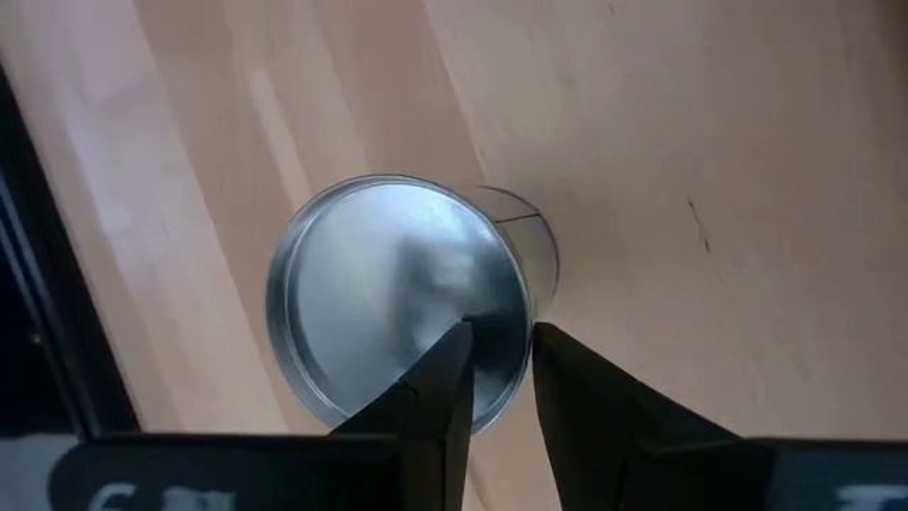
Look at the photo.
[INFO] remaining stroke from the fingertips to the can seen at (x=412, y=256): 1.3 centimeters.
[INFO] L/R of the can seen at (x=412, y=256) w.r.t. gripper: Left.
